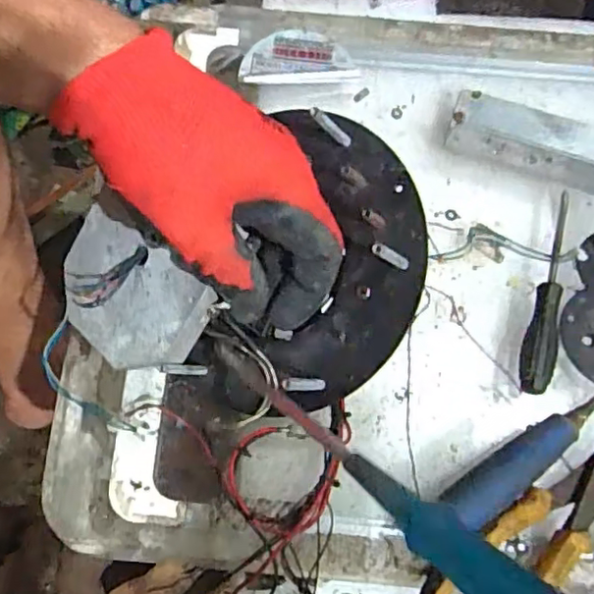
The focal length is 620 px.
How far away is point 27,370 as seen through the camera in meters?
0.59

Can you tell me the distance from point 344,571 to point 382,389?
112mm

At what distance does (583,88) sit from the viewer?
0.49m

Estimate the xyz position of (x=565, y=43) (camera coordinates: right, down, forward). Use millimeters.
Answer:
(199, -188, 495)

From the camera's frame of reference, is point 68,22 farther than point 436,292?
No

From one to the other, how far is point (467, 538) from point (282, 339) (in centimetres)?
15.8

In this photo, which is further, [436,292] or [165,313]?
[436,292]

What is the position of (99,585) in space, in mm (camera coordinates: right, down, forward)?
(-194, 284, 573)

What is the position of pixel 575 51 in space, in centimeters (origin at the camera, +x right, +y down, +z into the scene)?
(20.7, -18.2, 49.5)

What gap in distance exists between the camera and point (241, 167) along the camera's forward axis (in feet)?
0.88

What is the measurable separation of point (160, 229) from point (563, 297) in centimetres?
27.3

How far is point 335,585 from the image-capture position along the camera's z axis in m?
0.36

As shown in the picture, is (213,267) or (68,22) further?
(213,267)

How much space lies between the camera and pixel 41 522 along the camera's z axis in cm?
61.8

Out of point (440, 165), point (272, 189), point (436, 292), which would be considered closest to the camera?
point (272, 189)

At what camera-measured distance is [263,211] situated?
0.911 feet

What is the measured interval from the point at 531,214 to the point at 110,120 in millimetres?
308

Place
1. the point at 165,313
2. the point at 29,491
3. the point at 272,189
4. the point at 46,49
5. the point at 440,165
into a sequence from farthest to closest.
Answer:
the point at 29,491, the point at 440,165, the point at 165,313, the point at 272,189, the point at 46,49

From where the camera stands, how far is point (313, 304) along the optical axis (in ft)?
1.01

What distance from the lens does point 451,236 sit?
0.42 m

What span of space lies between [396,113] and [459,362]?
7.38 inches

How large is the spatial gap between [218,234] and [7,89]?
0.348ft

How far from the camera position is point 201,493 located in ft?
1.19
